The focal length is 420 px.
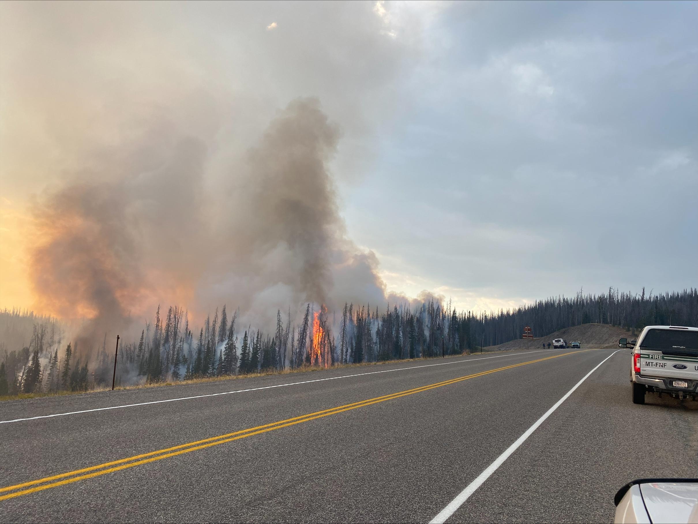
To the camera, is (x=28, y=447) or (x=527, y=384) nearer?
(x=28, y=447)

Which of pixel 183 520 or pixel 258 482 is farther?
pixel 258 482

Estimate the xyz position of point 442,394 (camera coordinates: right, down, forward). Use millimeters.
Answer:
(2702, 3835, 12102)

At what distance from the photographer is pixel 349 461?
222 inches

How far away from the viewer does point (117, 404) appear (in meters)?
10.2

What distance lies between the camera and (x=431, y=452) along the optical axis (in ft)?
20.1

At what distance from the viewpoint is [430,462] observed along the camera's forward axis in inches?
223

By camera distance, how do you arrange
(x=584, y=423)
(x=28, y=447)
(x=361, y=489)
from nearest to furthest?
(x=361, y=489)
(x=28, y=447)
(x=584, y=423)

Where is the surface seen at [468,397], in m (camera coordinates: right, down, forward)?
(3.31, 3.76, 11.65)

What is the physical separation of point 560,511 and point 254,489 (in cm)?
320

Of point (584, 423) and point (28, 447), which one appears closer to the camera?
point (28, 447)

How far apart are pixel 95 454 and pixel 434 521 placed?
4834 mm

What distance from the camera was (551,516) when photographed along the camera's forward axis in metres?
4.10

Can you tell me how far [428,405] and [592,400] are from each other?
528 centimetres

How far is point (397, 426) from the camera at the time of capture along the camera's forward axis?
7.87 meters

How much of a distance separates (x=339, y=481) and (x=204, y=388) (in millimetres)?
10117

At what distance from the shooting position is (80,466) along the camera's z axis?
541cm

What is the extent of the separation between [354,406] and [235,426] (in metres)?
3.21

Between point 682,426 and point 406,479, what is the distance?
741 centimetres

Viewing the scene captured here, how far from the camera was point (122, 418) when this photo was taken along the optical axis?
8.52 m

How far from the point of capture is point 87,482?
15.8 ft

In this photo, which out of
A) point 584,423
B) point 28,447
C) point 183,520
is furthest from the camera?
point 584,423

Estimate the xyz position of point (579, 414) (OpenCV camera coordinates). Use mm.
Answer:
(5235, 3476, 9539)
